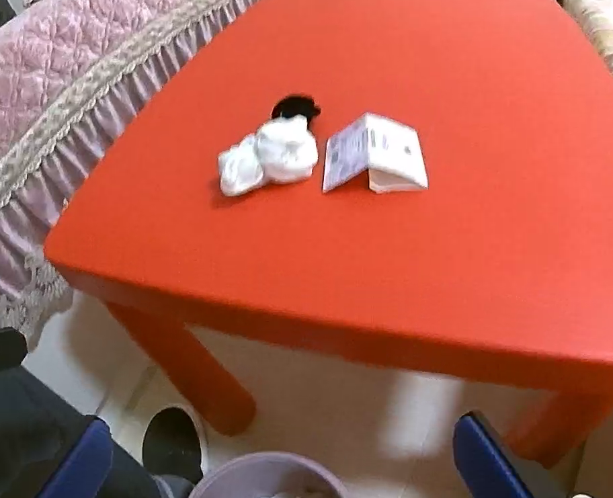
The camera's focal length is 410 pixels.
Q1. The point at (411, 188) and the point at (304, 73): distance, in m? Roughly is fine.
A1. roughly 0.22 m

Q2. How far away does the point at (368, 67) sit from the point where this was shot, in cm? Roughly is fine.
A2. The depth is 41 cm.

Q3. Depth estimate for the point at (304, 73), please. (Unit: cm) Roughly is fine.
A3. Roughly 42 cm.

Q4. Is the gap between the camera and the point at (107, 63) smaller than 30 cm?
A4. No.

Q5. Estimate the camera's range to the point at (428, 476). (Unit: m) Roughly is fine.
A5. Looks like 0.55 m.

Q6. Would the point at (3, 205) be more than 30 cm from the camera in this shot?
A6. Yes.

